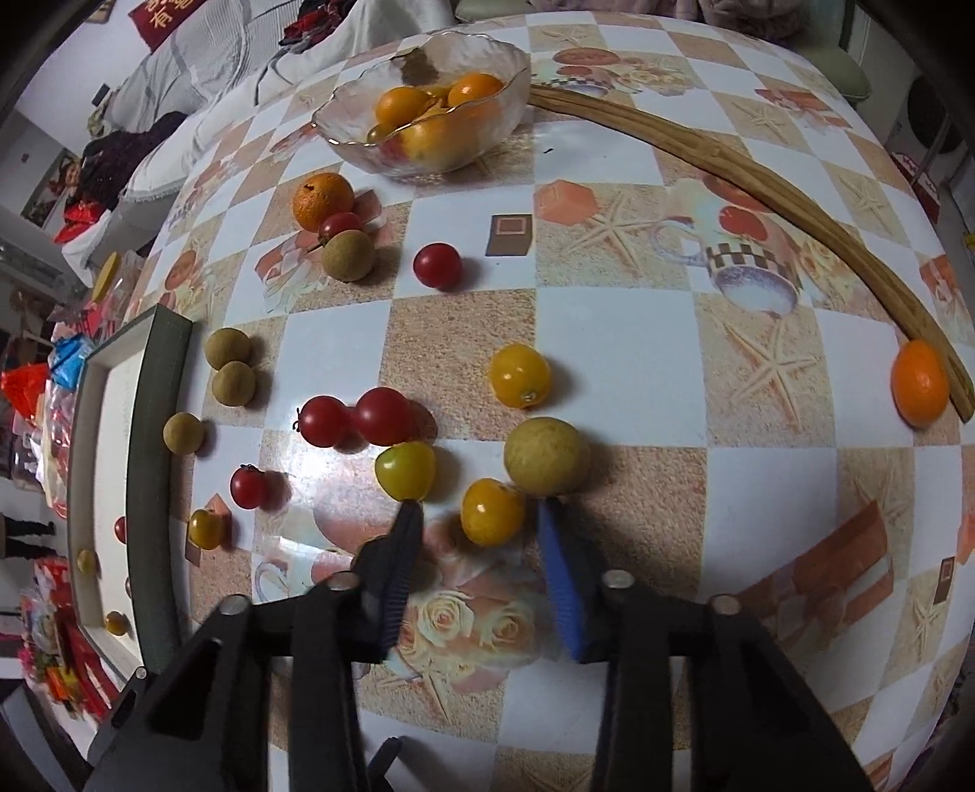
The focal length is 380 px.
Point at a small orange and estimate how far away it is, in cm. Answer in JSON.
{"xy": [323, 196], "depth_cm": 16.2}
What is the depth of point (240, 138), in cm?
28.4
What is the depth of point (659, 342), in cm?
12.9
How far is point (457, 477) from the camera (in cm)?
13.8
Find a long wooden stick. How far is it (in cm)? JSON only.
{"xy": [692, 147], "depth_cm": 13.3}
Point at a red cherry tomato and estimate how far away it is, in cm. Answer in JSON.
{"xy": [381, 416], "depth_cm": 13.0}
